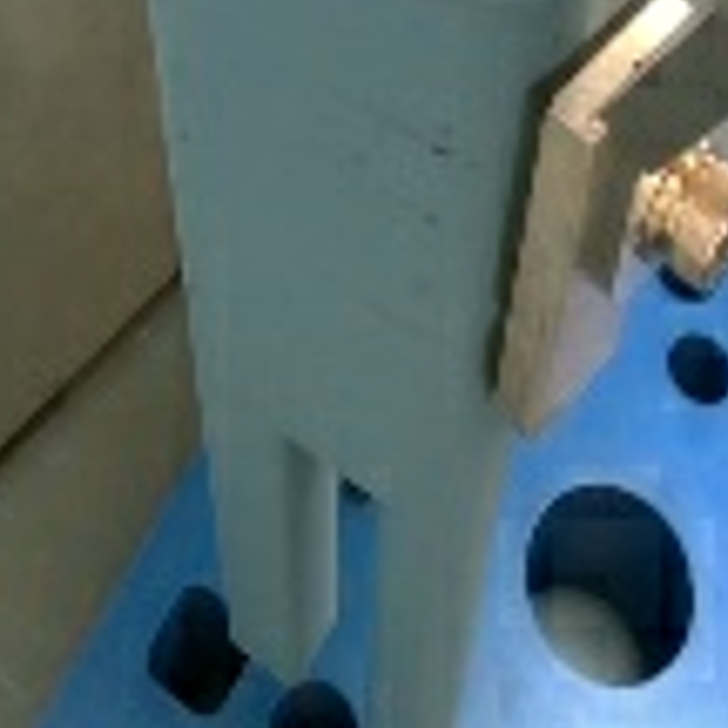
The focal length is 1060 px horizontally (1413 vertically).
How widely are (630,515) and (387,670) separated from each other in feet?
0.39

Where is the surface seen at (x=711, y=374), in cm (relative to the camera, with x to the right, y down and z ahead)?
(10.0, 0.2, 31.0)

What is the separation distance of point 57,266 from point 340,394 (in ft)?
0.69

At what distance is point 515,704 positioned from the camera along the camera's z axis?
25.8 cm

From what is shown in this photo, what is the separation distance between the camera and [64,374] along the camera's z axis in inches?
13.58

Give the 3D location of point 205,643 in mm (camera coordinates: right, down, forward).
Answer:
(-44, 58, 289)

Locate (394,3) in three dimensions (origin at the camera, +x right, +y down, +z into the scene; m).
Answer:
(0.003, -0.027, 0.109)

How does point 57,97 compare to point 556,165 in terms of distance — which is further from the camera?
point 57,97

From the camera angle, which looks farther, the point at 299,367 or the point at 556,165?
the point at 299,367

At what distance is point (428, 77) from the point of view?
0.11 m

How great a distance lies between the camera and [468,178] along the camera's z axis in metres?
0.12

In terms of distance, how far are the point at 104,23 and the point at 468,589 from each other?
22.7 cm

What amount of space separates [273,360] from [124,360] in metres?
0.21

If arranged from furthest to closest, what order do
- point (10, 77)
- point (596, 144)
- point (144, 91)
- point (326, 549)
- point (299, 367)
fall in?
1. point (144, 91)
2. point (10, 77)
3. point (326, 549)
4. point (299, 367)
5. point (596, 144)

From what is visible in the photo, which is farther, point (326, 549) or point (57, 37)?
point (57, 37)

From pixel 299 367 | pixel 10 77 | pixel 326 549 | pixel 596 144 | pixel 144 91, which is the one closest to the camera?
pixel 596 144

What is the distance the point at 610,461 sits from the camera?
0.29 meters

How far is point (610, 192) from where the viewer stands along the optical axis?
108mm

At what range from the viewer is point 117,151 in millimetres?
350

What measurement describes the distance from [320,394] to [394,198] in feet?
0.12

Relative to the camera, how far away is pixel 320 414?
160mm

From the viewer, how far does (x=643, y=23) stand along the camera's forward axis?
0.10 metres

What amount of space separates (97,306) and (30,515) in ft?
0.19
